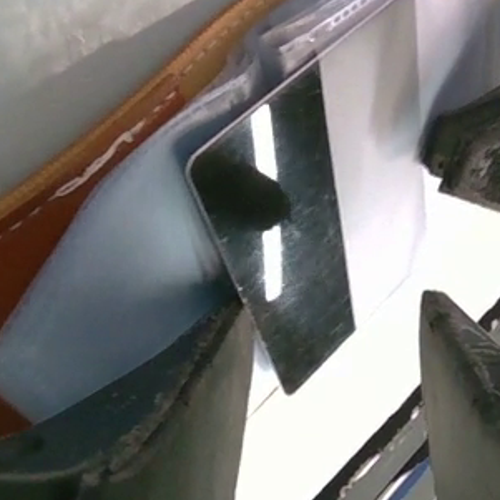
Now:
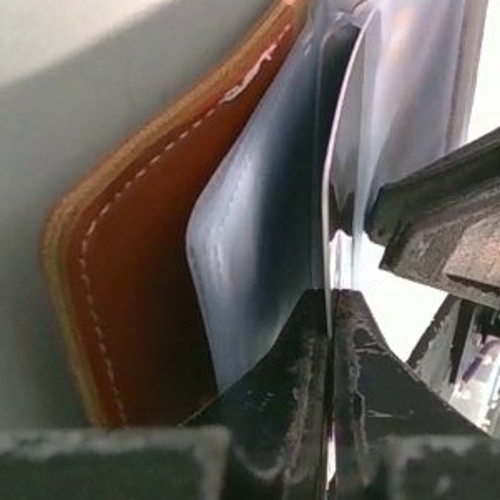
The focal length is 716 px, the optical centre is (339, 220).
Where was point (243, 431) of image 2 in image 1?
on the gripper
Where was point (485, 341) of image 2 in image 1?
out of view
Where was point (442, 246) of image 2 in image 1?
moved
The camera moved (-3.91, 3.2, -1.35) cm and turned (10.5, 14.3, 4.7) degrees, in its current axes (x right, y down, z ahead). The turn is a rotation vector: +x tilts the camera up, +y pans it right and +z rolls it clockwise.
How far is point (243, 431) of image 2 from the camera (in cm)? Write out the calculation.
Match in image 1: it moves with the camera, so can't triangulate
Estimated depth ≈ 7.9 cm
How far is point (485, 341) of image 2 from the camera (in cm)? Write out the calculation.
Match in image 1: out of view, so can't triangulate
Estimated depth ≈ 51.4 cm
